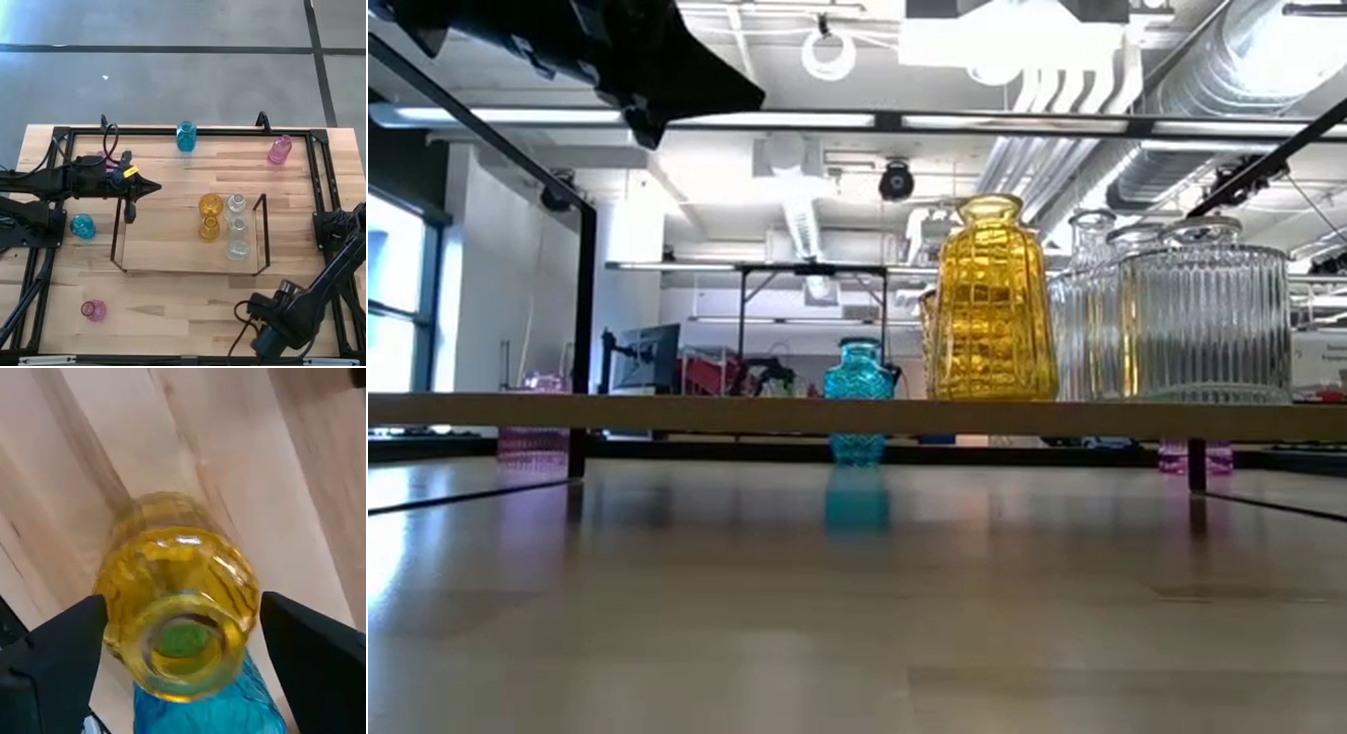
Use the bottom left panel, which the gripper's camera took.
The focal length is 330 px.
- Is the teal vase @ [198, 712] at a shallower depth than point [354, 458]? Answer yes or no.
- Yes.
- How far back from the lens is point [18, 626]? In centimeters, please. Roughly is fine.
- Looks like 19 cm.
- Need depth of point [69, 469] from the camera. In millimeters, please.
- It's roughly 162 mm from the lens.
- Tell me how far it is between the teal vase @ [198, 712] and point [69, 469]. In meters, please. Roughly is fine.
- Straight line: 0.12 m.
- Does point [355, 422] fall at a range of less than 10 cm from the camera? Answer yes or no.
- No.
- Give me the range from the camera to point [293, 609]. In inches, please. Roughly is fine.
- Point [293, 609] sits about 4 in away.
